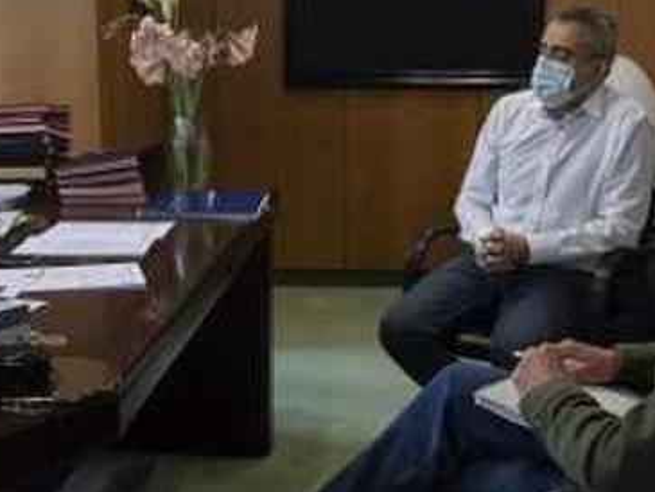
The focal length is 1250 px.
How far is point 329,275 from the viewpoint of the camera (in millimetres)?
5226

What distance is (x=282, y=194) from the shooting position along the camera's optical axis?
200 inches

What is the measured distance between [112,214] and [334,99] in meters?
2.37

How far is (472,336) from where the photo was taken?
9.46ft

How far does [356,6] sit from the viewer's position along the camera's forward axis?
4.86 metres

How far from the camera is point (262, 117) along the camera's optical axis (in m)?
5.03

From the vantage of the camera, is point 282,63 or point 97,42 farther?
point 282,63

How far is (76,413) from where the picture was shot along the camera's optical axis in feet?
4.61

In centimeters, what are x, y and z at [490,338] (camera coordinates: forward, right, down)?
(286, 37, 21)

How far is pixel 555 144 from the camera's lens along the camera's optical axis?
3068mm

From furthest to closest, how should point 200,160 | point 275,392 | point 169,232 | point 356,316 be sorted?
point 356,316 → point 275,392 → point 200,160 → point 169,232

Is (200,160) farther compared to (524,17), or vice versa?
(524,17)

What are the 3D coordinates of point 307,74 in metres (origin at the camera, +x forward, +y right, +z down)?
(4.95, -0.08, -0.67)

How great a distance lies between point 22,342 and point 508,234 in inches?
63.7

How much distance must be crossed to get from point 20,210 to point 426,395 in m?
1.19

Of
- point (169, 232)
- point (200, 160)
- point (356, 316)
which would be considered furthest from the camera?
point (356, 316)

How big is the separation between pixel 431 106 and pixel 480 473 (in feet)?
10.7

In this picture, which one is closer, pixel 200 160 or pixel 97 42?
pixel 200 160

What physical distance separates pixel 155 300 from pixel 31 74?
2.16 metres

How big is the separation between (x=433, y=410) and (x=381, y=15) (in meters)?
3.21

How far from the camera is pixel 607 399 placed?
5.76 feet

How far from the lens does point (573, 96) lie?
9.83ft

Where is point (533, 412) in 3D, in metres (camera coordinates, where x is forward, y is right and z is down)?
(1.63, 0.27, 0.21)
